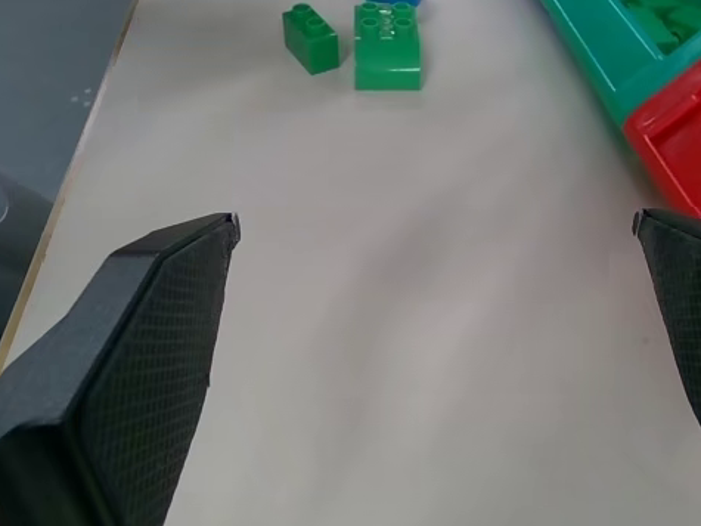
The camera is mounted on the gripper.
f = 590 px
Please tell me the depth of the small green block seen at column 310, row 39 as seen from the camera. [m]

around 0.270 metres

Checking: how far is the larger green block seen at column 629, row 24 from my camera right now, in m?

around 0.241 metres

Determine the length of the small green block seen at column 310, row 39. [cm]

around 3.6 centimetres

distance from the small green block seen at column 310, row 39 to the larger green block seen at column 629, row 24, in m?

around 0.140 metres

